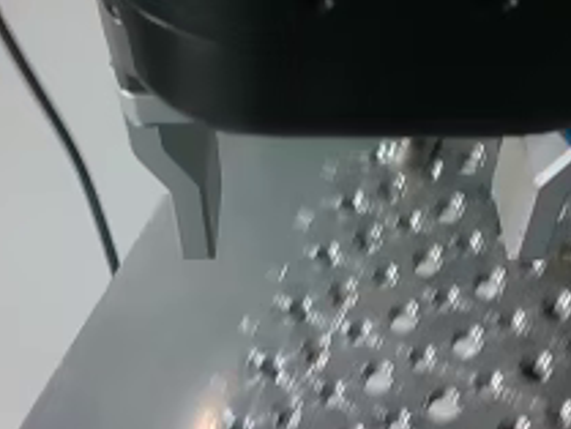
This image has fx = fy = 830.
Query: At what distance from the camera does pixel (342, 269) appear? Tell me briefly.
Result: In camera coordinates, pixel (342, 269) has a depth of 0.261 m.
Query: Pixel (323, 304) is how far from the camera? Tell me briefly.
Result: From where the picture was taken, pixel (323, 304) is about 0.256 m away.
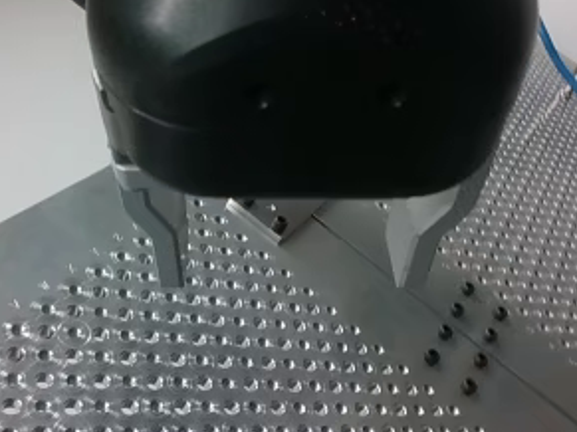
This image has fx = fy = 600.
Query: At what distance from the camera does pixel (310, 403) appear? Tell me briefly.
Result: In camera coordinates, pixel (310, 403) has a depth of 0.350 m.
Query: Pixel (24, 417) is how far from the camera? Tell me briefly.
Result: From where the picture was taken, pixel (24, 417) is about 0.276 m away.
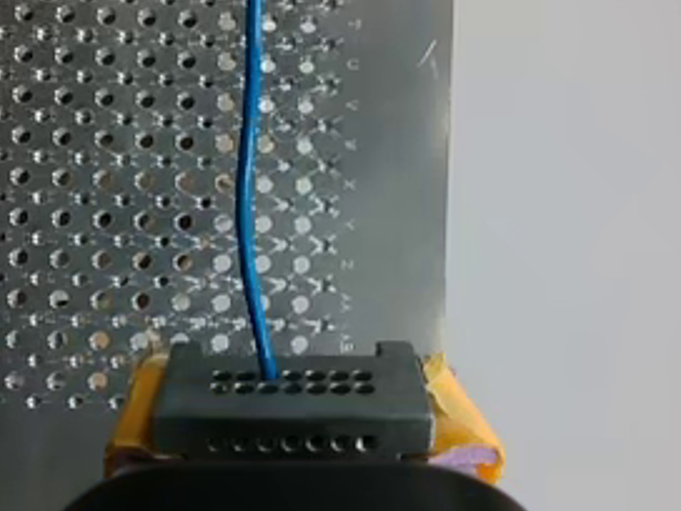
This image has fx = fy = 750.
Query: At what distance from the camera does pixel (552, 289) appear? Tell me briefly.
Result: In camera coordinates, pixel (552, 289) has a depth of 0.402 m.
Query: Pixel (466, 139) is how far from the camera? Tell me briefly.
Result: From where the picture was taken, pixel (466, 139) is about 0.393 m away.
